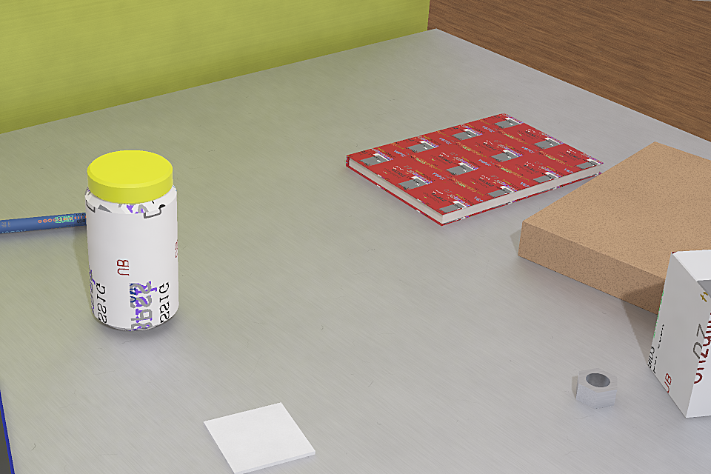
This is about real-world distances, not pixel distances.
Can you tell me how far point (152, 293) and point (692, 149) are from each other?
0.60 meters

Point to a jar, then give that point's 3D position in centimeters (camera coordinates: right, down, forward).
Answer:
(132, 239), at (-15.1, 0.2, 81.3)

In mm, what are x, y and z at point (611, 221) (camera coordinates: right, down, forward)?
(208, -13, 973)

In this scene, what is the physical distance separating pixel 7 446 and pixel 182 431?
0.11 metres

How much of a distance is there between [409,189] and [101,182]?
1.089ft

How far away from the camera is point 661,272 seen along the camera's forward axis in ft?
2.96

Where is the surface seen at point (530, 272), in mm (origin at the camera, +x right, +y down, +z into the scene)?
(140, 28, 960)

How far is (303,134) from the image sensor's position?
1171mm

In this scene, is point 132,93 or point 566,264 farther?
point 132,93

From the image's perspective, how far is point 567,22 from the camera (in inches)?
150.69

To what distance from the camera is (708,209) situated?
1002 millimetres

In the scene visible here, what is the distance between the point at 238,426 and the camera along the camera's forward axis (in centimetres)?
76.3

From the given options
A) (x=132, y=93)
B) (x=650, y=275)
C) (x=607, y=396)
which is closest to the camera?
(x=607, y=396)

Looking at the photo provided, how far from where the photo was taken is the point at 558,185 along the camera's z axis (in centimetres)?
109.8

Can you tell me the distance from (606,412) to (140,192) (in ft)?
1.13

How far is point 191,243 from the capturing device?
97.1 centimetres

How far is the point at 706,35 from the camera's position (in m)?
3.79

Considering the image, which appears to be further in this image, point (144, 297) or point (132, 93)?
point (132, 93)
